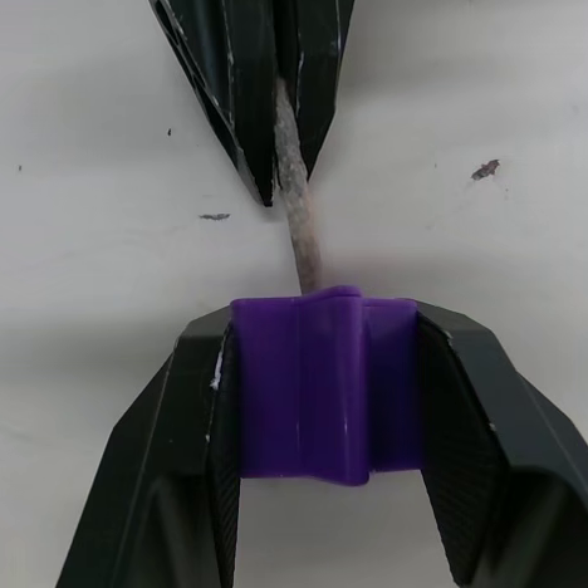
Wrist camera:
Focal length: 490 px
Q1. Find the true width of the purple block seen at 328,358. Report lengths in centimetres. Round it. Leave out the unit.
A1. 3

